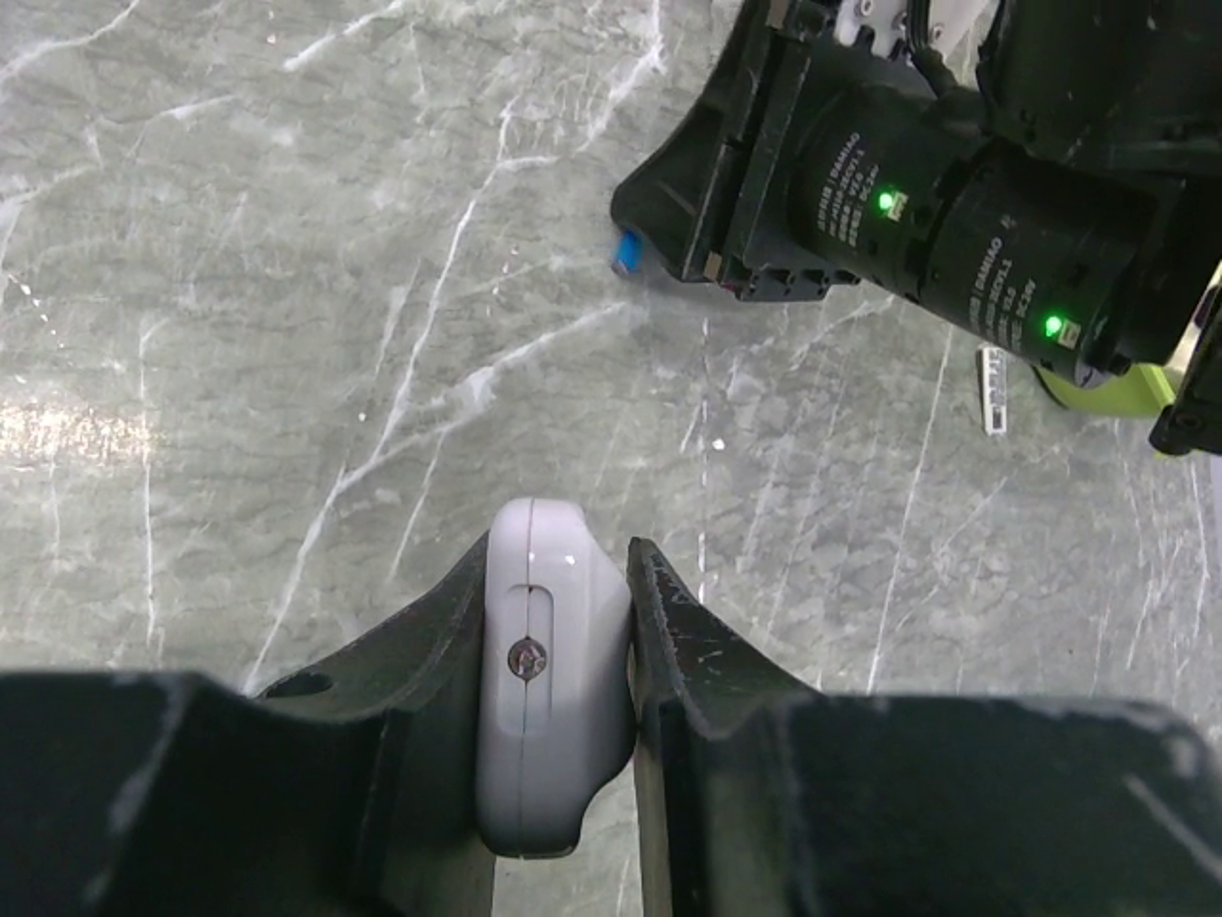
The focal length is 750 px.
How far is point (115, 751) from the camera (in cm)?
3.3
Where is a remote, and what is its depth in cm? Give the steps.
Position in the image: (556, 698)
Endpoints: (554, 501), (554, 856)
Size in the image = 856 − 501 = 355 px
True size ≈ 4.8 cm
Depth = focal length × true size / size in the image = 750 × 4.8 / 355 = 10.1 cm
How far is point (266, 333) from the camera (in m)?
0.249
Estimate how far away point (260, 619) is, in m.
0.239
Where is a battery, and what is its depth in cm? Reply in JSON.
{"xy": [625, 251], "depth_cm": 32.6}
